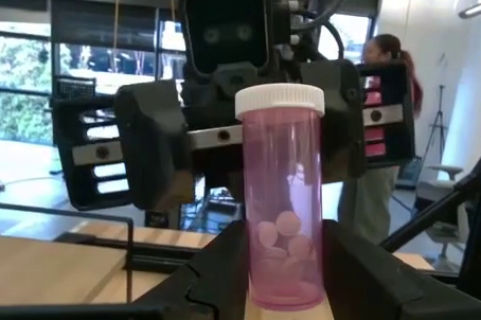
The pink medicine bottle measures 2.2 cm across.
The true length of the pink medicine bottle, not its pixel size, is 6.4 cm.
